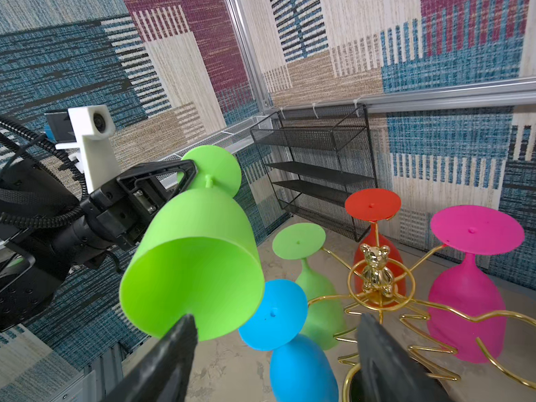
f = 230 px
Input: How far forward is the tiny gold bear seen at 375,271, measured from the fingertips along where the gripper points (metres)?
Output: Approximately 0.117 m.
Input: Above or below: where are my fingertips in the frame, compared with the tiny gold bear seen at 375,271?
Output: In the frame, the fingertips are below the tiny gold bear seen at 375,271.
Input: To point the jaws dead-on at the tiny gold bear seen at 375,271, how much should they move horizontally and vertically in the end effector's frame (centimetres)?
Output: The gripper should go 10.3 cm right and 8.2 cm down.
